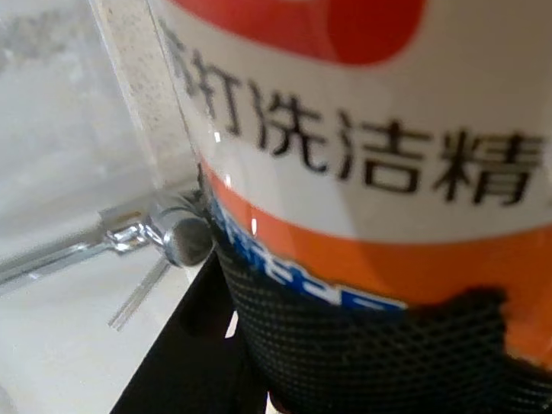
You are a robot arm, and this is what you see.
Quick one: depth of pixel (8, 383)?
Depth: 52.6 cm.
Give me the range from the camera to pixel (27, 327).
Approximately 50.9 cm.
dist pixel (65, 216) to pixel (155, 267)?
Somewhere around 10.9 cm.
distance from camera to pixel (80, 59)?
About 43.3 cm from the camera.
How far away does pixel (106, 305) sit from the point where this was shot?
Roughly 53.5 cm.
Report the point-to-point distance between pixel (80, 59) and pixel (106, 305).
24.7 cm
